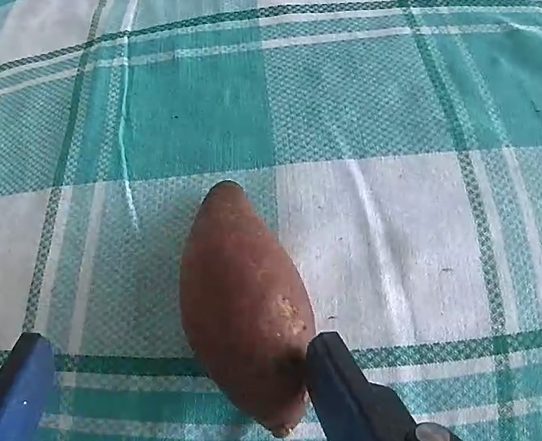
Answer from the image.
1. Roughly how far is the worktop near (518, 89) from the surface at (9, 115) in the actual scene (m)? Tell me briefly.
Somewhere around 0.259 m.
2. Tell me if the worktop near (518, 89) is beyond 0.3 m from the camera.
No.
3. How much distance separates the camera from the surface at (9, 115) (m)? Tell me briefly.
Looks like 0.224 m.
4. please estimate depth for the surface at (286, 226)
In m, please. Tell me briefly.
0.177 m from the camera.
5. Distance, the surface at (324, 345) to the surface at (267, 30) (m)? Tell me briefly.
Just about 0.172 m.
6. Camera-to-surface at (324, 345) range (m)? Tell me briefly.
Around 0.112 m.
7. What is the direct line distance between the surface at (286, 226) and the surface at (219, 21) (m)? Tell me briefly.
Best guess: 0.125 m.
8. how far is the surface at (82, 58) from the surface at (284, 82) in real life
In m, please. Tell me briefly.
0.115 m
